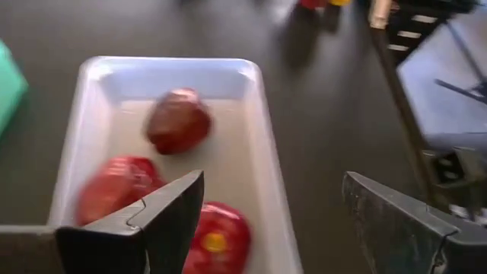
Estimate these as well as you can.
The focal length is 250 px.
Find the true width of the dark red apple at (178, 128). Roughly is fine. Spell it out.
seven centimetres
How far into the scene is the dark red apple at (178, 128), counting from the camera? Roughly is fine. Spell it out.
twenty-four centimetres
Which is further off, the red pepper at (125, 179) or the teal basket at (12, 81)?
the teal basket
